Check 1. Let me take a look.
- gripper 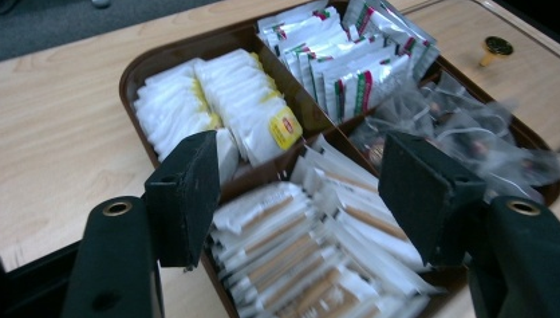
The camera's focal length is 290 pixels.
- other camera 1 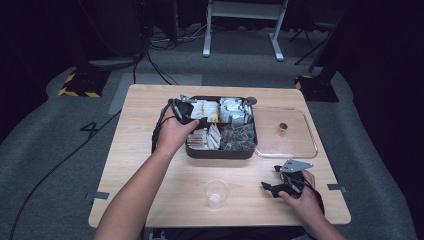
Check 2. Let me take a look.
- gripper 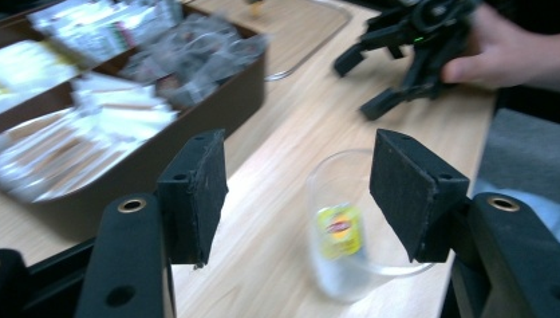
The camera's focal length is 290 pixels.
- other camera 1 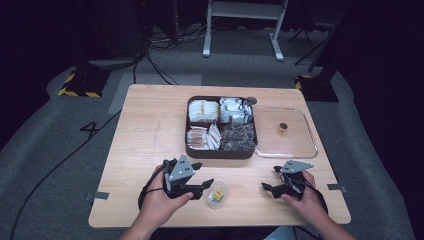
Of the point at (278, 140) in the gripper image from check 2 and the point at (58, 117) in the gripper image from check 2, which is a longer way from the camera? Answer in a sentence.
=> The point at (278, 140) in the gripper image from check 2 is further away.
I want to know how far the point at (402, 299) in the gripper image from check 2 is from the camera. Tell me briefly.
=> 20.4 centimetres.
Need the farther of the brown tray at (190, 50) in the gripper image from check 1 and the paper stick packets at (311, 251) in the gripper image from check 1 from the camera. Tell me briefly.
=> the brown tray
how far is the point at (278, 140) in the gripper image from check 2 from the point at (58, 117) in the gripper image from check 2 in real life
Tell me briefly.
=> approx 18.8 centimetres
